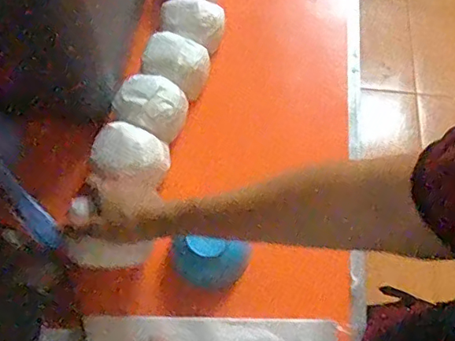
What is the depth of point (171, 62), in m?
0.625
